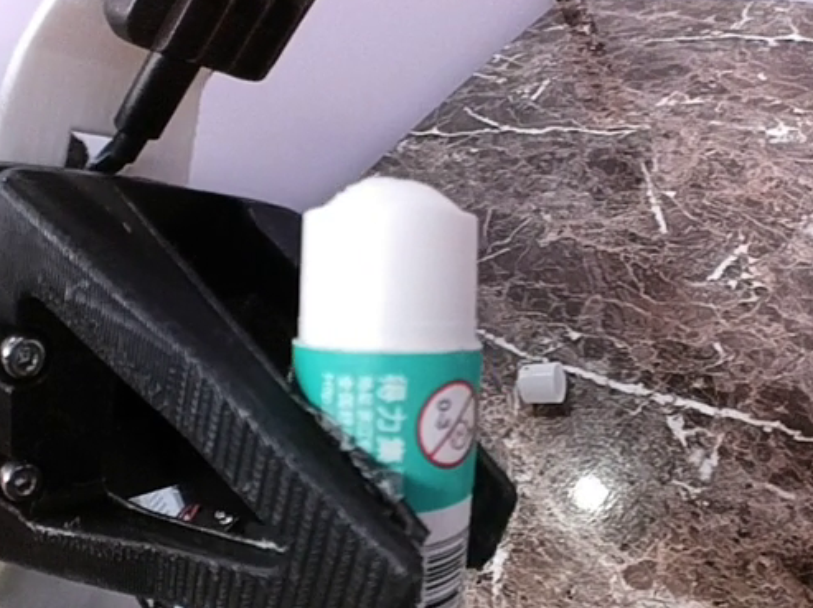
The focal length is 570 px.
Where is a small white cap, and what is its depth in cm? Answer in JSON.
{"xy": [390, 266], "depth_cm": 5.9}
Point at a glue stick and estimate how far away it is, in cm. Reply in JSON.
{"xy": [390, 360], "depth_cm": 5.9}
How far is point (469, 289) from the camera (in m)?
0.063
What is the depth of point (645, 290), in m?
0.330
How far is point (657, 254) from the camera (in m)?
0.339
